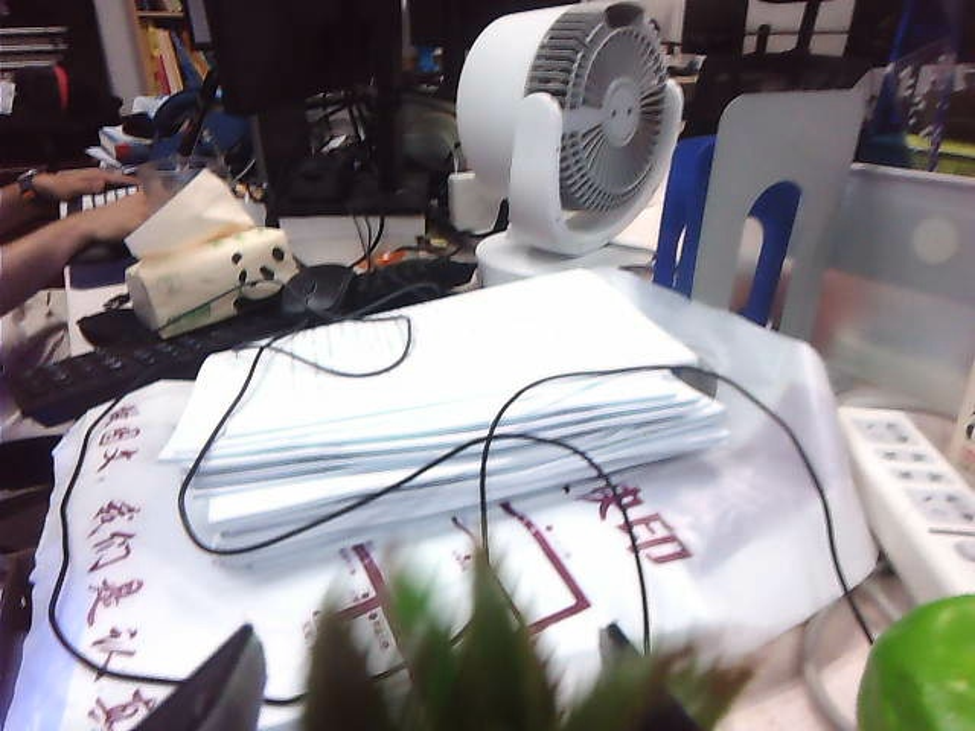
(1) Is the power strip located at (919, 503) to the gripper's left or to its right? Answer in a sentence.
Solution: The lateral correction needed for the power strip located at (919, 503) is to the right.
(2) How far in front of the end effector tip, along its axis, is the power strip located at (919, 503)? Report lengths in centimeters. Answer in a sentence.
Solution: The gripper's remaining advance to be level with the power strip located at (919, 503) is 23.5 centimeters.
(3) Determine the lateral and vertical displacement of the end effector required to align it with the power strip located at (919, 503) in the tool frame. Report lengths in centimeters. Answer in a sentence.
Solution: To center the power strip located at (919, 503) on the tool axis, the gripper moves 24.1 centimeters right and 18.9 centimeters down.
